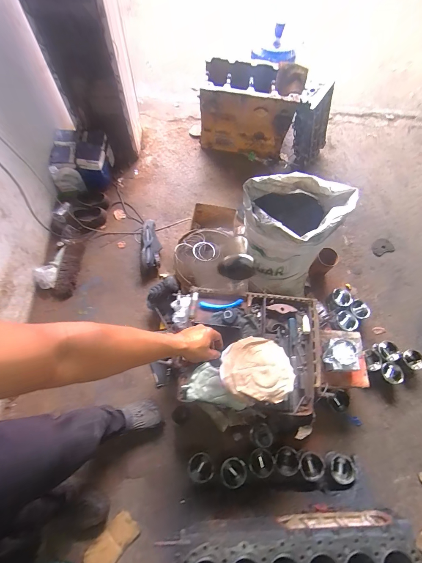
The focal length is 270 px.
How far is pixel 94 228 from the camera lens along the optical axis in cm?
144.6

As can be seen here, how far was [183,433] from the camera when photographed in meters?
1.067

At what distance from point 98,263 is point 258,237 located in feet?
2.816

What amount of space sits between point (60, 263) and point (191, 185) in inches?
32.86

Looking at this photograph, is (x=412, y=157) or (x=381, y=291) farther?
(x=412, y=157)

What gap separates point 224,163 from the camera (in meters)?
1.700

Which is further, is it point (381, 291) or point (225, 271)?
point (381, 291)

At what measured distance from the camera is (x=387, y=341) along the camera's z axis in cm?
122.8

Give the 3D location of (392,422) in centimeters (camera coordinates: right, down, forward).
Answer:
(79.0, 61.1, 116.1)

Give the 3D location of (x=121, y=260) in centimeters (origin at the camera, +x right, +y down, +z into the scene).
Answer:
(-46.5, -11.1, 140.4)

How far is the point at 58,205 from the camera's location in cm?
139.2

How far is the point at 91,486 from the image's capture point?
3.312ft

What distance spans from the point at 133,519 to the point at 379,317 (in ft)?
4.461

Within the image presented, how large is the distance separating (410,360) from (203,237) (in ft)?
3.520

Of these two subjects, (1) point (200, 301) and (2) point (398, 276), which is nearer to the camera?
(1) point (200, 301)

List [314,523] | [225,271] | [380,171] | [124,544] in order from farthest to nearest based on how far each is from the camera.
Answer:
1. [380,171]
2. [124,544]
3. [314,523]
4. [225,271]

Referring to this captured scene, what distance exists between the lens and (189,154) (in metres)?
1.678

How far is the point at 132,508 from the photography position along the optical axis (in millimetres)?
1000

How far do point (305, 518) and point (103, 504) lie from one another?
0.695m

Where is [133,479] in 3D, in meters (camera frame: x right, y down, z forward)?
(-0.295, 0.753, 1.033)

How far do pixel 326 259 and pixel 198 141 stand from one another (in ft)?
3.685

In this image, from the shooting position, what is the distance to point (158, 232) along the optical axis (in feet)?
4.853

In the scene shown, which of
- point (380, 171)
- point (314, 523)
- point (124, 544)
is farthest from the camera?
point (380, 171)
